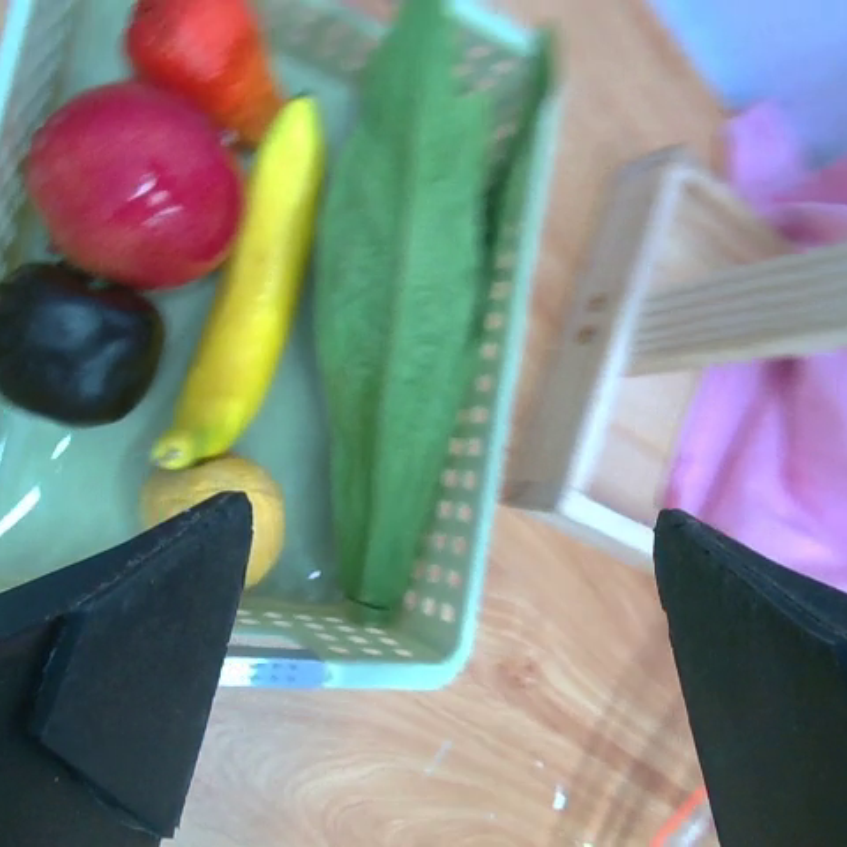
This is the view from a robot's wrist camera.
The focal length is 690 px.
### Versus the yellow banana seen at (262, 277), is the pale green tray seen at (0, 494) further right or further left in the image? Format: JSON
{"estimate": "left"}

### Is moving left what the dark purple fruit seen at (74, 339) must do to come in line with the stationary gripper? Format: JSON
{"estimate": false}

### Quick check: is the hand left or right of the red fruit seen at (133, 180) in the frame? Format: JSON
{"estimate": "right"}

